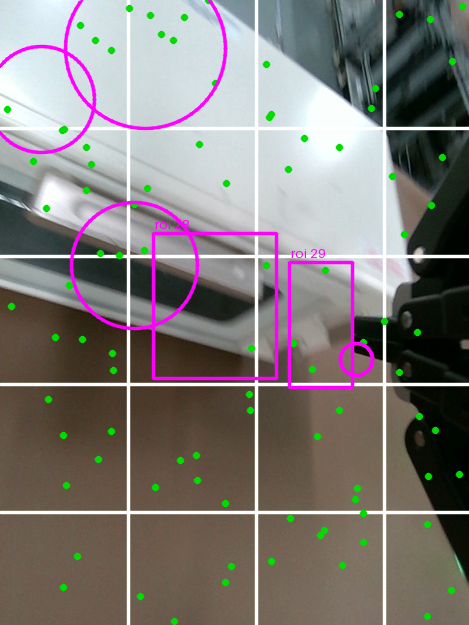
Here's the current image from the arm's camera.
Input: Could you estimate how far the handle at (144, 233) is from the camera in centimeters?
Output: approximately 20.4 cm
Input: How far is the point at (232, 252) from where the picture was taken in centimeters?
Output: approximately 23.3 cm
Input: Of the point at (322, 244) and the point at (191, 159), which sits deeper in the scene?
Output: the point at (322, 244)
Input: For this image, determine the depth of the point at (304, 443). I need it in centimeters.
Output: approximately 45.8 cm
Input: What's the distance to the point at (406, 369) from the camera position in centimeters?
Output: approximately 10.7 cm
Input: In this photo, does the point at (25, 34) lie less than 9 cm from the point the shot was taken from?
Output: no
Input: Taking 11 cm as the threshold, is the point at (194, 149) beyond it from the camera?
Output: yes
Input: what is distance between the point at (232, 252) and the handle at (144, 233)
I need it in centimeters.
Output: approximately 5.5 cm
